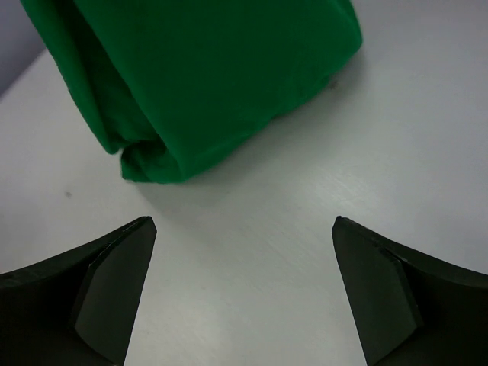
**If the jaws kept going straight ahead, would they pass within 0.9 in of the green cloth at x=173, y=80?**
no

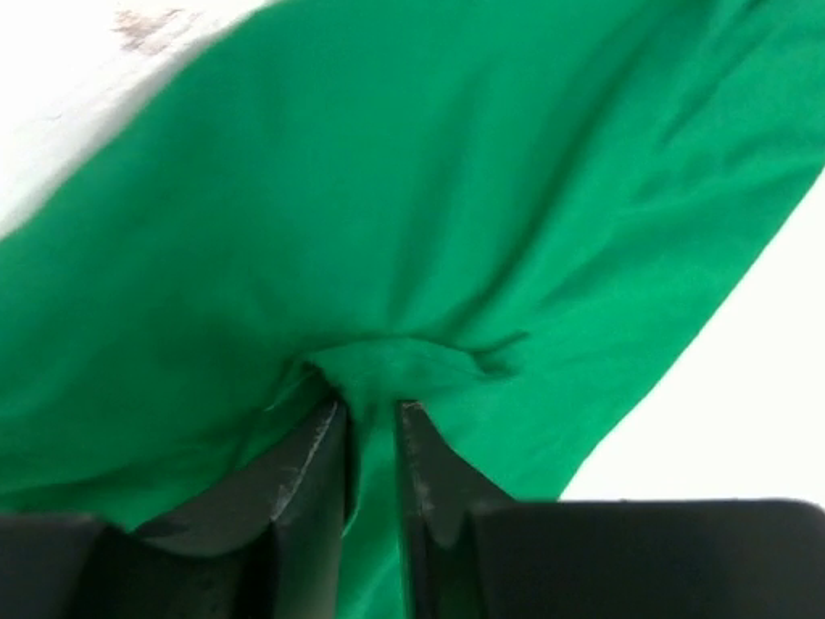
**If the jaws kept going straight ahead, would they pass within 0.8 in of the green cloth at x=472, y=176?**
no

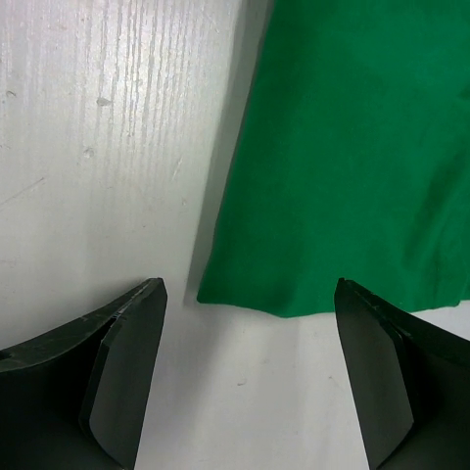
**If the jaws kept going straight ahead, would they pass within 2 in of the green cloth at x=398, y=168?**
no

